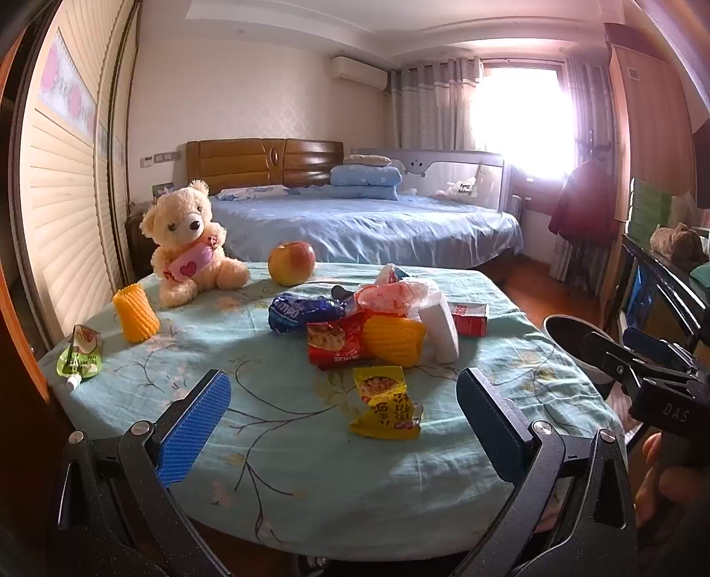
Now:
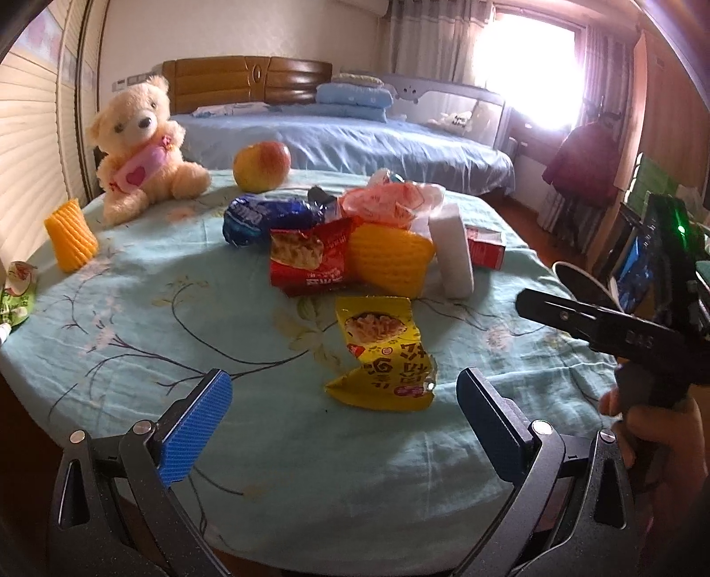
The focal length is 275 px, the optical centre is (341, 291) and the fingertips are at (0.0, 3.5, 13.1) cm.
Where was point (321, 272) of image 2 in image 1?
[344, 352]
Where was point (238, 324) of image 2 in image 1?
[286, 388]
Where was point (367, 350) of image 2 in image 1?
[373, 399]
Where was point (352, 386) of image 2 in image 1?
[366, 424]
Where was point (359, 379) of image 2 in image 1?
[370, 419]
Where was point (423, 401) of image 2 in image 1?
[413, 432]
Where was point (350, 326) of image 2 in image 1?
[363, 386]
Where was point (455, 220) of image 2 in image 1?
[438, 307]
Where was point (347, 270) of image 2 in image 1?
[362, 349]
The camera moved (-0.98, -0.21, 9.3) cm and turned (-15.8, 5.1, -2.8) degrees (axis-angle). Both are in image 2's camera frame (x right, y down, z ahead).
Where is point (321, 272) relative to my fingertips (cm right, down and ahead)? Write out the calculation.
Same point in image 1: (344, 352)
Lens distortion: small
Without the rotation = (344, 352) rotated by (15.8, -5.1, 2.8) degrees = (318, 275)
Shift in x = 318 - 321 = -3 px, too small to triangulate
Depth ≈ 20.7 cm
Right of the camera = (x - centre x) · depth / focal length = (321 - 341) · 20.7 / 275 = -1.5 cm
Down from the camera = (y - centre y) · depth / focal length = (272 - 291) · 20.7 / 275 = -1.4 cm
Offset = (right, down, depth) - fingertips = (-1.5, -1.4, 20.7) - (0.0, 3.5, 13.1) = (-1.5, -4.9, 7.6) cm
Is that point where the fingertips would close? no
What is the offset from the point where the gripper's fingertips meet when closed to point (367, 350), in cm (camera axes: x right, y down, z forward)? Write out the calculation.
Same point in image 1: (373, 399)
Lens distortion: too large to triangulate
Depth ≈ 13.9 cm
Right of the camera = (x - centre x) · depth / focal length = (367 - 341) · 13.9 / 275 = 1.3 cm
Down from the camera = (y - centre y) · depth / focal length = (350 - 291) · 13.9 / 275 = 3.0 cm
Offset = (right, down, depth) - fingertips = (1.3, 3.0, 13.9) - (0.0, 3.5, 13.1) = (1.3, -0.5, 0.8) cm
Is that point where the fingertips would close? maybe
